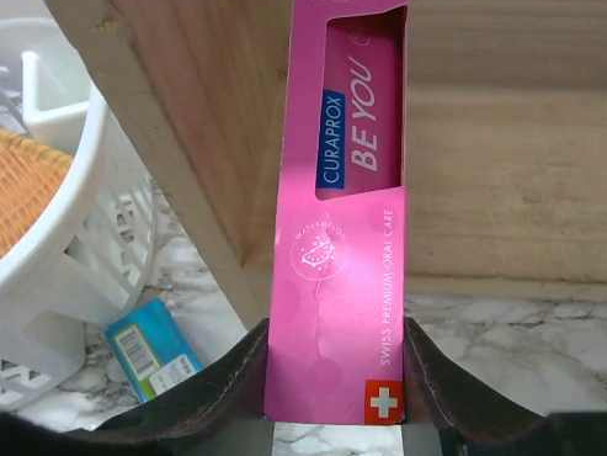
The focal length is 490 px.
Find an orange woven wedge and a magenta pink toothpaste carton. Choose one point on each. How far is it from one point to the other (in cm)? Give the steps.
Orange woven wedge: at (11, 174), depth ≈ 39.8 cm
Magenta pink toothpaste carton: at (336, 316), depth ≈ 12.4 cm
Difference in the image plane ≈ 29.7 cm
Depth difference = 39.8 - 12.4 = 27.4 cm
Total distance = √(difference in the image plane² + depth difference²) = √(29.7² + 27.4²) = 40.4 cm
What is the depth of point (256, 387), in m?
0.105
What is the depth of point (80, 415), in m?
0.376
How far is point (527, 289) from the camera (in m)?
0.191
